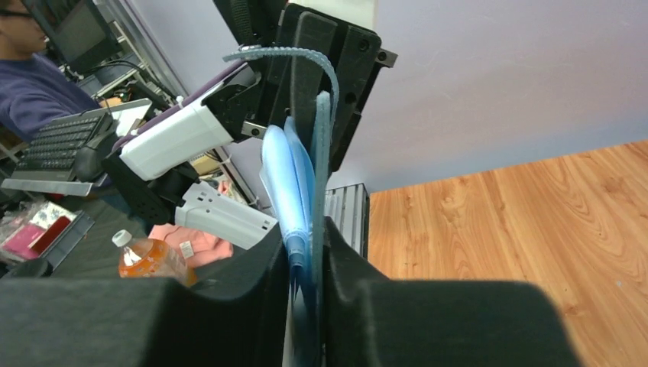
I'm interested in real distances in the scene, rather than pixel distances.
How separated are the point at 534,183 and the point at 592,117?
0.562 ft

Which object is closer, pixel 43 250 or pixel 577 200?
pixel 577 200

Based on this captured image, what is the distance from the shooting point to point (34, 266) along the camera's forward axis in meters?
1.620

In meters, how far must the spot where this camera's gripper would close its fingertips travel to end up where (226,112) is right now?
0.217

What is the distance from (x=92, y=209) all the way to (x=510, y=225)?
159.12 inches

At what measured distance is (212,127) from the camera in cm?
34.9

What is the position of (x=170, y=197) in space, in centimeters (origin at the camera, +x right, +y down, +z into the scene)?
(-21.0, 2.3, 45.9)

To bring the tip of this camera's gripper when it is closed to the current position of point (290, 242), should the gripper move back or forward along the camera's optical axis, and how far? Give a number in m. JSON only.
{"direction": "back", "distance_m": 0.040}

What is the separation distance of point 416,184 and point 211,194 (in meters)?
0.454

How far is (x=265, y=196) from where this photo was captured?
867mm

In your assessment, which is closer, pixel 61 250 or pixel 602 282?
pixel 602 282

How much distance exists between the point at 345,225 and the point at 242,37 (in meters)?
0.502

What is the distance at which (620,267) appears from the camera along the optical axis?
45.5 centimetres

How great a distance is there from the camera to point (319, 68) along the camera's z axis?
192 millimetres

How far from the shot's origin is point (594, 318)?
42.0 cm

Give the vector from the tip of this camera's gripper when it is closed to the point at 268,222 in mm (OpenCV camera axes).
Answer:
(-74, 42, 354)

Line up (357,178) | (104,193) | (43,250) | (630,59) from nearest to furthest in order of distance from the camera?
(104,193) < (630,59) < (357,178) < (43,250)

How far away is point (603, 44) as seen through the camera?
0.547m

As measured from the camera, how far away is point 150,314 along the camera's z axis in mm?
32

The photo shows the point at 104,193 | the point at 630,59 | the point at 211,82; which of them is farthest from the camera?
the point at 630,59

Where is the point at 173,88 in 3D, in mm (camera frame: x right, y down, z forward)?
(-309, -196, 686)

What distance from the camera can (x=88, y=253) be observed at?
110.59 inches

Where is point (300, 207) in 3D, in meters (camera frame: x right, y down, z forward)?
(-0.007, 0.009, 0.118)

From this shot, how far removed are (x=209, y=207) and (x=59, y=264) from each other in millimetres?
3239

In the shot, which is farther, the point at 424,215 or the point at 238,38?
the point at 424,215

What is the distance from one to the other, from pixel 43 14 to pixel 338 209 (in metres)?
0.694

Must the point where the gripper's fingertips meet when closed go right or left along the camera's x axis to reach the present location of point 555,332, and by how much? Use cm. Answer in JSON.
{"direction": "right", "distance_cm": 2.8}
